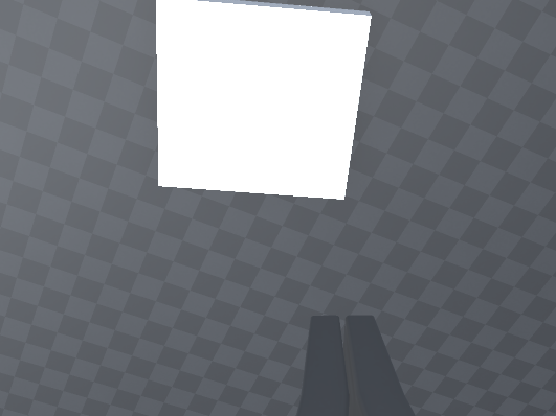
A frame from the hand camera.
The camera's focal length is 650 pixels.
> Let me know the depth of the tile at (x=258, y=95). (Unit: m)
0.195 m.
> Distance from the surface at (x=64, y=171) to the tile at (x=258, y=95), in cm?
7.1 cm.
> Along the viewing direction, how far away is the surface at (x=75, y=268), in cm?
23.5 cm.
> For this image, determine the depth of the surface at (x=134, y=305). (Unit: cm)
24.4 cm.
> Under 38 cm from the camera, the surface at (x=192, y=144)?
Yes.
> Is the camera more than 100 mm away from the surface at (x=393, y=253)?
Yes.
